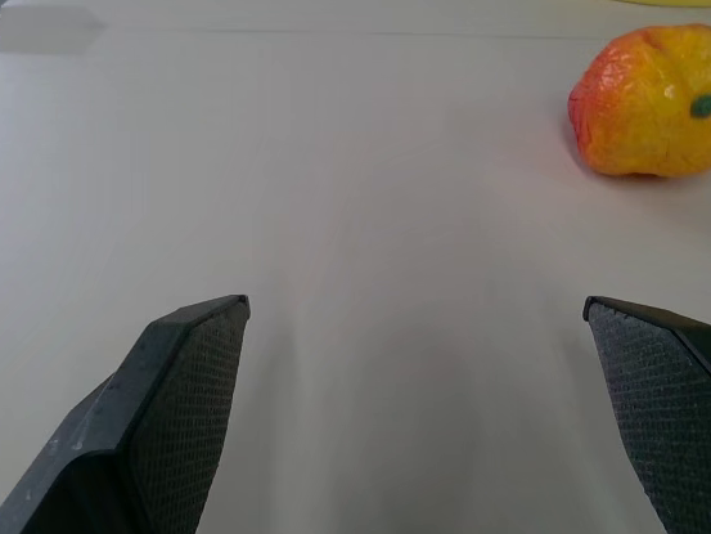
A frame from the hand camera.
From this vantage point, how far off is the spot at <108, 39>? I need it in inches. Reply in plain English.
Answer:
The spot at <108, 39> is at a depth of 11.7 inches.
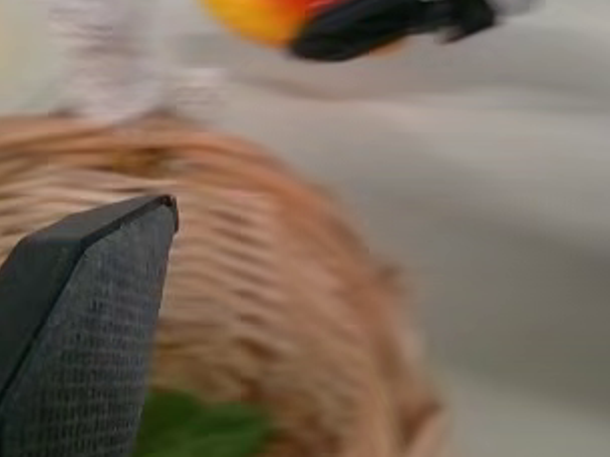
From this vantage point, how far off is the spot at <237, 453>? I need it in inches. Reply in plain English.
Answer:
The spot at <237, 453> is at a depth of 9.1 inches.
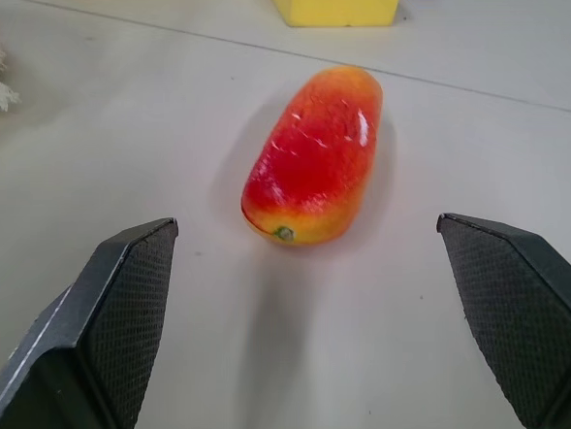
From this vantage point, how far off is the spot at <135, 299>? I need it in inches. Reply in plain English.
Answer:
The spot at <135, 299> is at a depth of 2.8 inches.
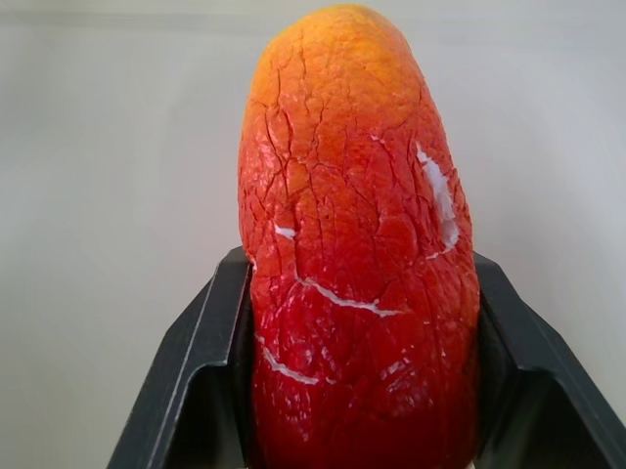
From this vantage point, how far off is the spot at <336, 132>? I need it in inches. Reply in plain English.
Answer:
The spot at <336, 132> is at a depth of 2.5 inches.
